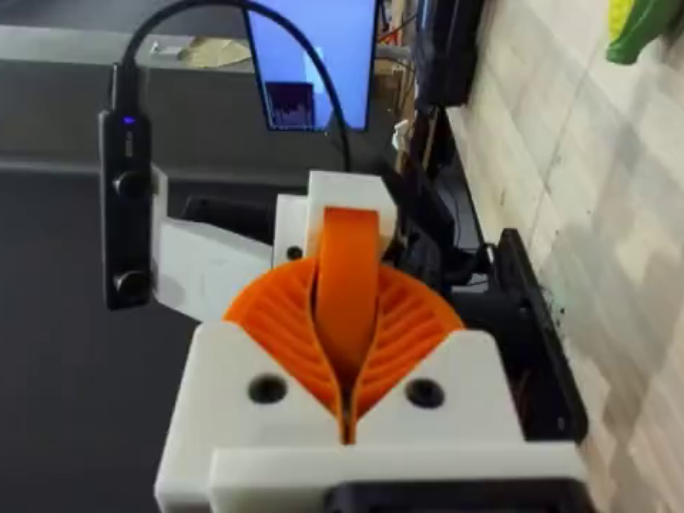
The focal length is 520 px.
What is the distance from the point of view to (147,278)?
324mm

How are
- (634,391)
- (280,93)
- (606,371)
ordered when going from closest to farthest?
(634,391) < (606,371) < (280,93)

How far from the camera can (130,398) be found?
2.329m

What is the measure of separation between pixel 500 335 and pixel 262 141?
10.265 ft

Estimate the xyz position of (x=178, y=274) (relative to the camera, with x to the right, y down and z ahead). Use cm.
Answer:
(-9.9, 1.1, 31.3)

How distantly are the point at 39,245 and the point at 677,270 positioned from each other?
3.300 meters

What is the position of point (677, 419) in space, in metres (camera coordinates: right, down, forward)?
(0.158, 0.077, 0.250)

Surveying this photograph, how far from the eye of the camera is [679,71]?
0.262 meters

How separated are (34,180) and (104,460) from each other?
6.839 feet

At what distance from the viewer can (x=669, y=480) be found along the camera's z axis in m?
0.253

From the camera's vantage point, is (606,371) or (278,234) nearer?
(278,234)

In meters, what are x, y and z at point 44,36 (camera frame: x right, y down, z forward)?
(-1.868, -1.387, 3.204)

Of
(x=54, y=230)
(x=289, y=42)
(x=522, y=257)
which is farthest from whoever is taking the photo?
(x=54, y=230)

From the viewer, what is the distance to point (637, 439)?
279 mm

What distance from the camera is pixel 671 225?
0.860 feet

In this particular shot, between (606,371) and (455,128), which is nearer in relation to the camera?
(606,371)

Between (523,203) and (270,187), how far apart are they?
126.80 inches

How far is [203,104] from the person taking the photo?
3.175m

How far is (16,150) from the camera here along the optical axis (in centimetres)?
336.1

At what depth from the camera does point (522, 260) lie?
0.439 meters

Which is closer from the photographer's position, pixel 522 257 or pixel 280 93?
pixel 522 257

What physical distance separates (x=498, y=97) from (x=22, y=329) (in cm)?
271.1

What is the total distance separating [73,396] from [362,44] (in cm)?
194.6
